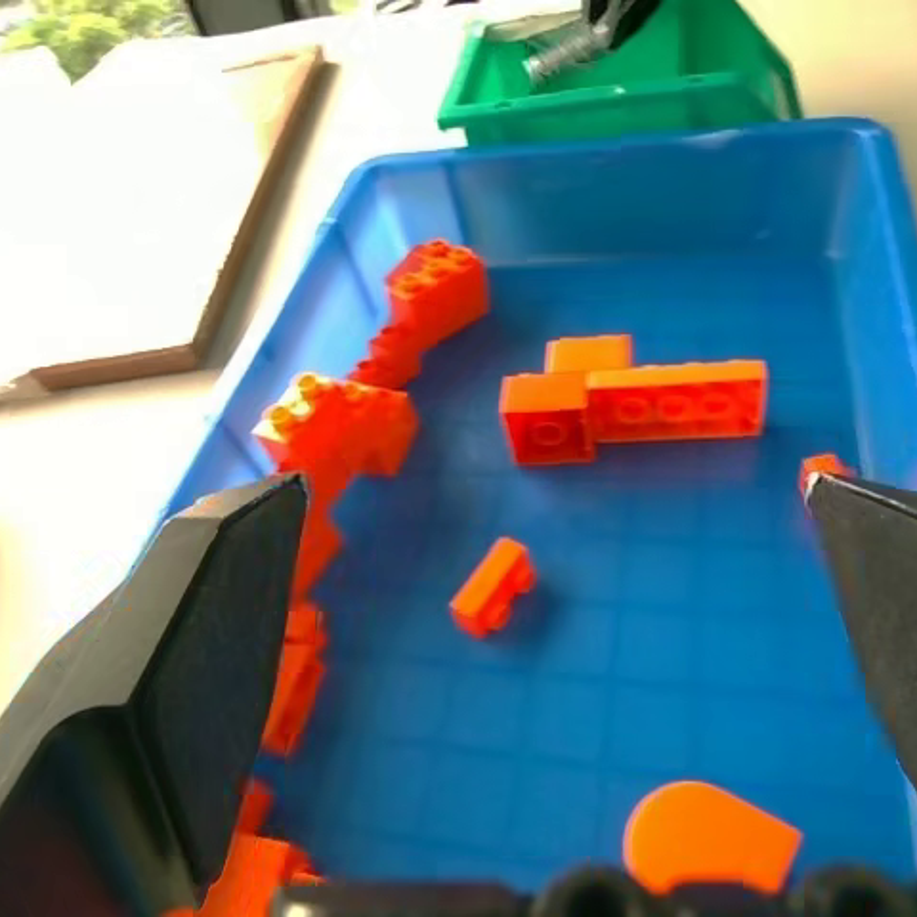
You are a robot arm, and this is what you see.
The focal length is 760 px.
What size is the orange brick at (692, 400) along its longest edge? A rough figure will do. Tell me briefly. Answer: Probably 0.06 m.
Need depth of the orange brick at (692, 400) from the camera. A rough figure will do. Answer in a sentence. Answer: The depth is 0.25 m.
